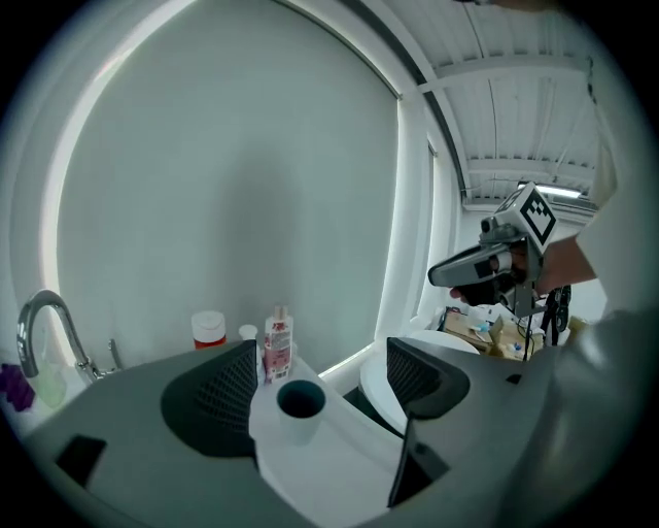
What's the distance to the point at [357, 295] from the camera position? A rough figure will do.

about 34 in

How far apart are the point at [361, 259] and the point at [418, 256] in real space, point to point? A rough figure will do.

about 18 in

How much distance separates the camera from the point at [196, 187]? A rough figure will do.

about 13 in

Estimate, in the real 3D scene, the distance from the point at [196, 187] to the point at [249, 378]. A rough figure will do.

about 19 in

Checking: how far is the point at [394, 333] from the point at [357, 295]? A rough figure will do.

about 19 in

